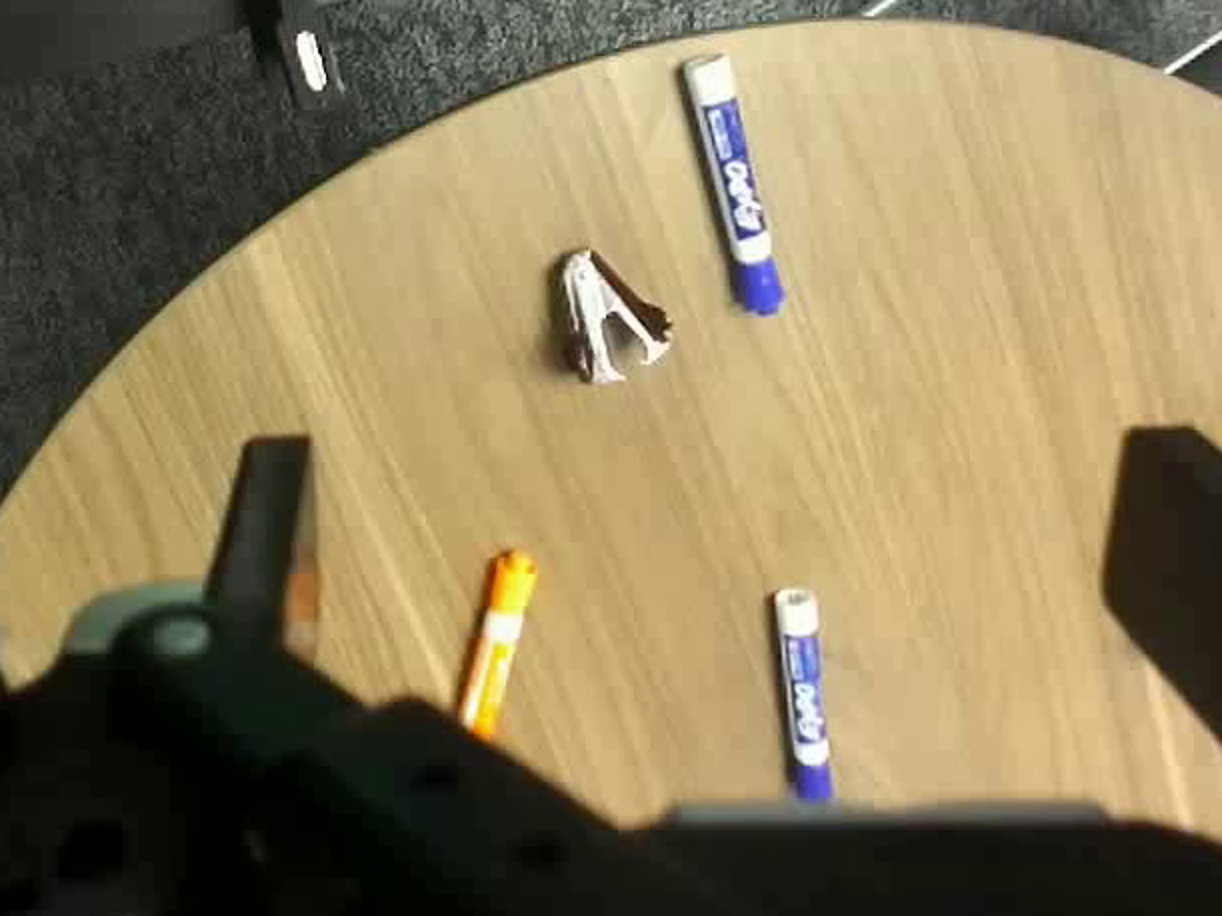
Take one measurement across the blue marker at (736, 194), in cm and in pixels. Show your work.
Actual size ≈ 11.8 cm
Edge pixels: (703, 59), (767, 315)
Apparent size = √((767 − 703)² + (315 − 59)²) = 264 px
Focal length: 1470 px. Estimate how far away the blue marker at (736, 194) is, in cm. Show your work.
Depth = focal length × actual size ÷ apparent size = 1470 × 11.8 ÷ 264 = 65.7 cm
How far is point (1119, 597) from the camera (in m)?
0.158
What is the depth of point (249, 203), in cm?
138.0
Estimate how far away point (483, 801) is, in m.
0.089
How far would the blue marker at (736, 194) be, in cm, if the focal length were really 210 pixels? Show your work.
Depth = focal length × actual size ÷ apparent size = 210 × 11.8 ÷ 264 = 9.4 cm
